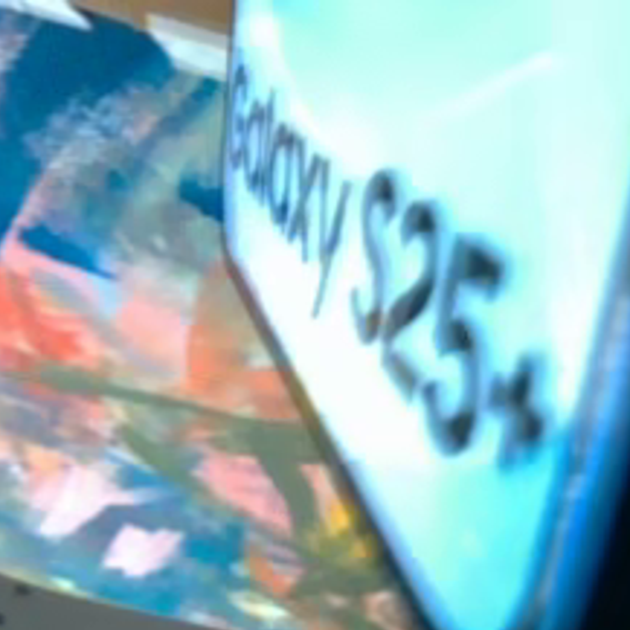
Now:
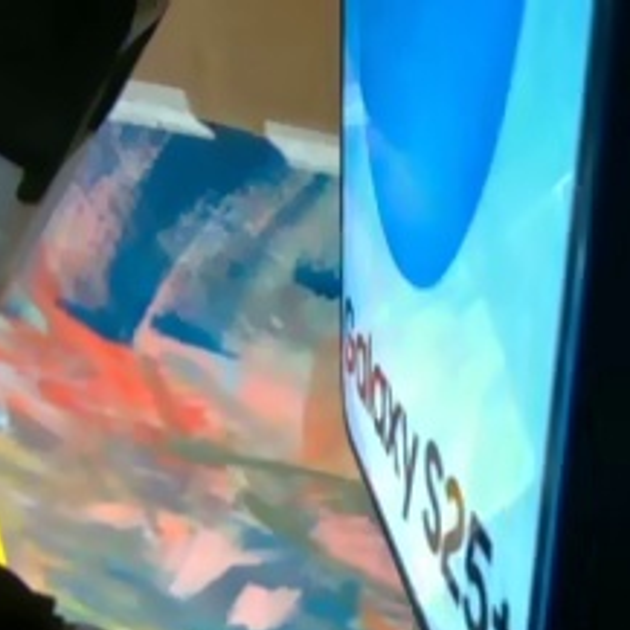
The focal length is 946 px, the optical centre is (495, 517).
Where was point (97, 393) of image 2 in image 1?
out of view
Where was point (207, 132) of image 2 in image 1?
[82, 21]
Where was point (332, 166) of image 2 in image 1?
[221, 72]
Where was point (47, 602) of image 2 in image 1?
out of view
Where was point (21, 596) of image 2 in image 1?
out of view
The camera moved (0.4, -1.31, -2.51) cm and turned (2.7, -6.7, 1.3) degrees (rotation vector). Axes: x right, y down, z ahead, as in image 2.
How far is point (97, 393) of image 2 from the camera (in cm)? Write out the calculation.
Match in image 1: out of view, so can't triangulate
Depth: about 101.7 cm
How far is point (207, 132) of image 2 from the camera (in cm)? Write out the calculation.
Match in image 1: (82, 21)
Lens distortion: too large to triangulate
Depth: about 77.5 cm
